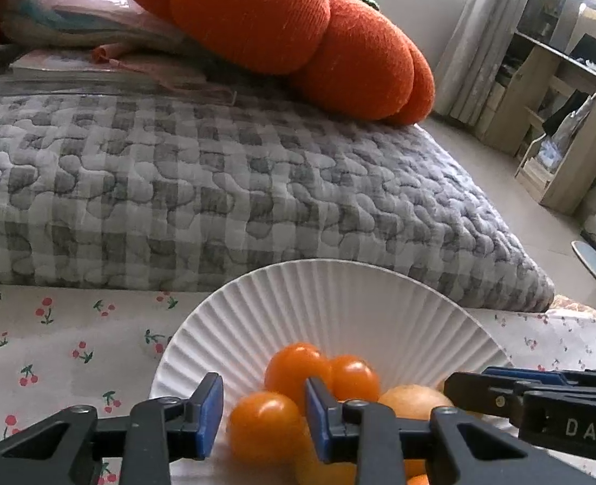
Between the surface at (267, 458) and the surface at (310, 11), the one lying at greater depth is the surface at (310, 11).
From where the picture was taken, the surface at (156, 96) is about 30.7 cm away.
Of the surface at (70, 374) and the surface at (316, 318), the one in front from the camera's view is the surface at (70, 374).
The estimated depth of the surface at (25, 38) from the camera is 32.7 cm.
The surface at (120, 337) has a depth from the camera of 20.5 cm.
